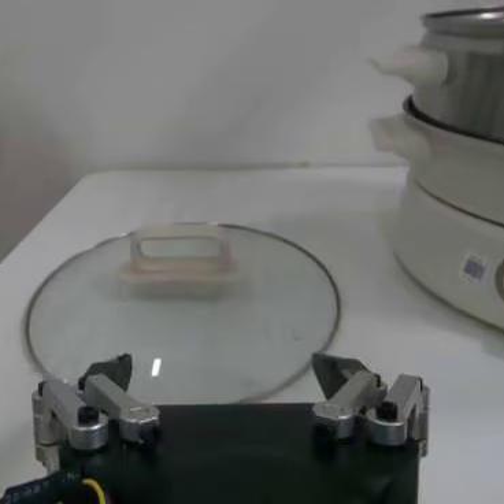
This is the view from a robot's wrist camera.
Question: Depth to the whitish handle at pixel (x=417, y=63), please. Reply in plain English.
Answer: The distance between the lens and the whitish handle at pixel (x=417, y=63) is 13.2 inches.

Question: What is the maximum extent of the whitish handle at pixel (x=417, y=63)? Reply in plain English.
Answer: The maximum extent of the whitish handle at pixel (x=417, y=63) is roughly 2.1 inches.

